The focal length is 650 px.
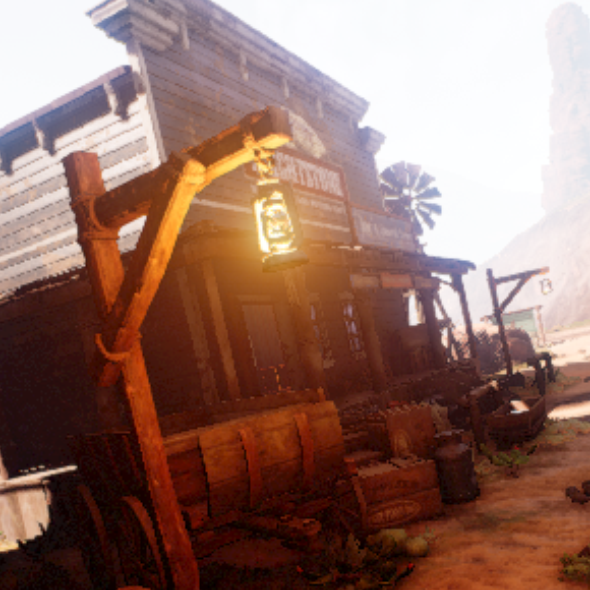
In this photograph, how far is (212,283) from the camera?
346 inches

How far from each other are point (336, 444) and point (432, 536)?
177 cm

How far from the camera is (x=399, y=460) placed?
6861 mm

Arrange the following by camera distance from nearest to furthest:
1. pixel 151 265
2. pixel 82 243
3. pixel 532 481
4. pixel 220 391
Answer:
1. pixel 151 265
2. pixel 82 243
3. pixel 532 481
4. pixel 220 391

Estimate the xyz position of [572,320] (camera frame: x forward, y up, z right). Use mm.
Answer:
(57814, -2417, 25552)

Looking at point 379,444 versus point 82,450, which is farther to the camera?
point 379,444

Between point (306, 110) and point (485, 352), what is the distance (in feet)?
44.1

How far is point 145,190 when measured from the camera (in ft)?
12.3

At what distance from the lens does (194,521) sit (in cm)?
442

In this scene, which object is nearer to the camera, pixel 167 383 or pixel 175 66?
pixel 167 383

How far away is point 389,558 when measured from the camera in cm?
551

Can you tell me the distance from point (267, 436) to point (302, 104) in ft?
43.4

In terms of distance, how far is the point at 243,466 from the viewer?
14.9ft

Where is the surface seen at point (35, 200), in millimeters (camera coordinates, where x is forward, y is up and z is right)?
(12843, 1651, -4721)

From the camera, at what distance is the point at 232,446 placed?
4543mm

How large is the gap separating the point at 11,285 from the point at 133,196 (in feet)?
34.3

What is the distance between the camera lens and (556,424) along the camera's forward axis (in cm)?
982

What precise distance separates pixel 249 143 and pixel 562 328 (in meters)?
59.4

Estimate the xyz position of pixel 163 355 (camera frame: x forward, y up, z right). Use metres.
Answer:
(11.41, -1.09, -2.22)

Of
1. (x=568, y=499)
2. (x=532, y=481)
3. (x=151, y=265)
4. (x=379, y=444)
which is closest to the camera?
(x=151, y=265)

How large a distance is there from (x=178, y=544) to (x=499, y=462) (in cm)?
470

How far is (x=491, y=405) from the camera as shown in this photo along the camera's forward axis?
13378 millimetres

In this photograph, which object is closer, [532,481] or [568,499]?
[568,499]
